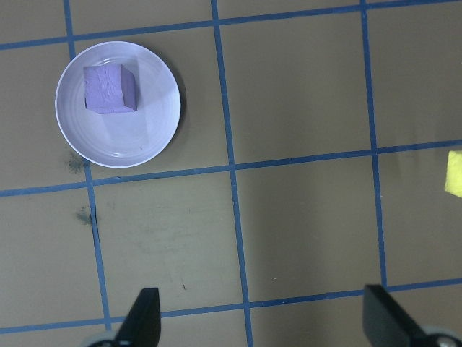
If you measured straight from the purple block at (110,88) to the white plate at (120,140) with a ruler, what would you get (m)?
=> 0.095 meters
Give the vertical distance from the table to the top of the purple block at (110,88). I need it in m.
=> 0.066 meters
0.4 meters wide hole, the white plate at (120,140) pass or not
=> Yes
